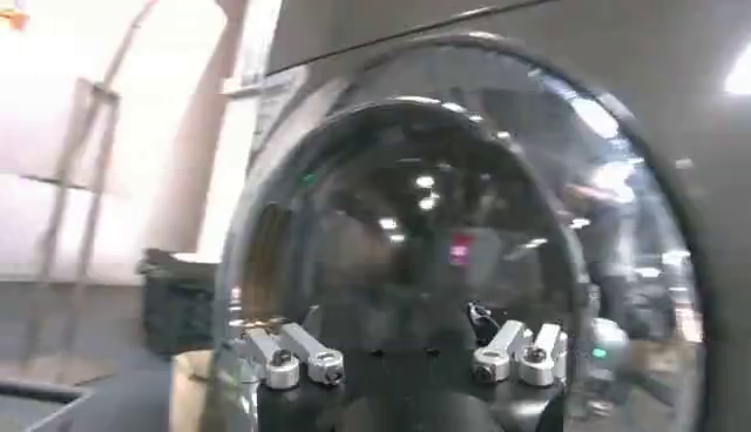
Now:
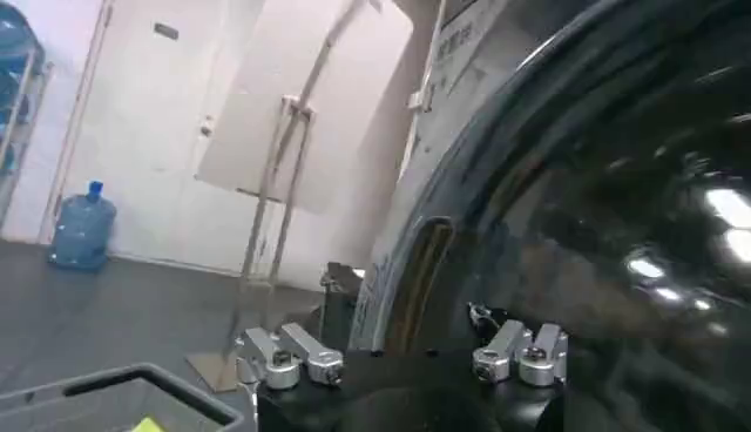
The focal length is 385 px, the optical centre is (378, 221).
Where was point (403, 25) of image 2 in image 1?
[214, 14]
